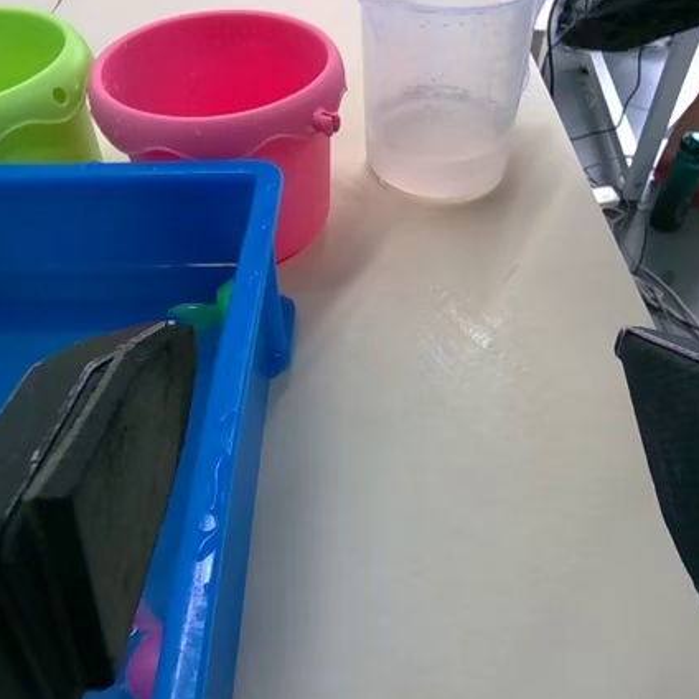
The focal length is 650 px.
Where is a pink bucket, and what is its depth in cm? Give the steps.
Position in the image: (223, 83)
Edges: (134, 31), (328, 165)
Size in the image = sqrt((328 - 134)^2 + (165 - 31)^2) = 236 px
Physical size: about 12.1 cm
Depth = focal length * physical size / size in the image = 650 * 12.1 / 236 = 33.3 cm
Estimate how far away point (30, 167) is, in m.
0.273
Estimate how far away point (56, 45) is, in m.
0.353
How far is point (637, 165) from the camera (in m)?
1.473
